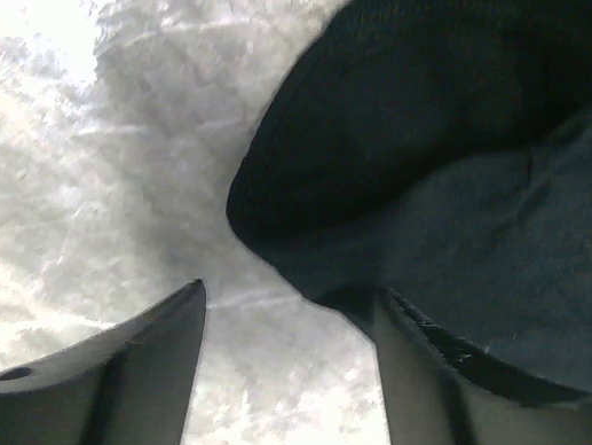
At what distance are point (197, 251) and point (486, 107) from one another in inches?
3.97

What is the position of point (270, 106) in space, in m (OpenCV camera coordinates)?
(-0.007, -0.033, 0.130)

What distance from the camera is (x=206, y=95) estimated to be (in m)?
0.13

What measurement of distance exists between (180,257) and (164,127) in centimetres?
4.4

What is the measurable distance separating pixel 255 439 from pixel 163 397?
0.385 feet

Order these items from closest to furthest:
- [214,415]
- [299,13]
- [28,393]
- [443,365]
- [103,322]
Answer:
[28,393]
[443,365]
[299,13]
[103,322]
[214,415]

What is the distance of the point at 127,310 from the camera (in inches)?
6.15

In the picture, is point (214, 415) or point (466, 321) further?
point (214, 415)

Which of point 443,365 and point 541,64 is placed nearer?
point 443,365

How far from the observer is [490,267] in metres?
0.16

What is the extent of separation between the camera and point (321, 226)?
0.14 metres

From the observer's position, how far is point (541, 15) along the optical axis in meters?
0.12

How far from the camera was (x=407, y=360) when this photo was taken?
0.09 meters

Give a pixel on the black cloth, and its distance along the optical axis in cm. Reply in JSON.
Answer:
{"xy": [457, 135], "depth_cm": 13.5}

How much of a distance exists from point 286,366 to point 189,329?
0.232ft

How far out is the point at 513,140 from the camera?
0.14 meters

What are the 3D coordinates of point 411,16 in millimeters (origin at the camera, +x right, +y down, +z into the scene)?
(31, -54, 119)

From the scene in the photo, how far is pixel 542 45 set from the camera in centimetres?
12.3
